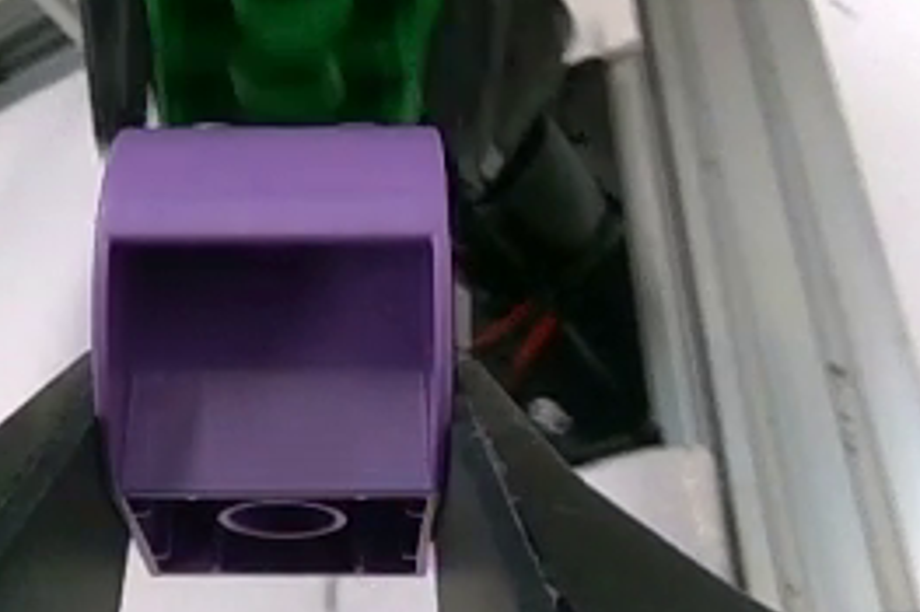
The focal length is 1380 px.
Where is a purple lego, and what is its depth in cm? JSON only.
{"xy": [271, 257], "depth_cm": 12.8}
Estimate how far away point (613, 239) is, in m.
0.520
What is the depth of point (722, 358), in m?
0.475
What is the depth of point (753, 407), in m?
0.457
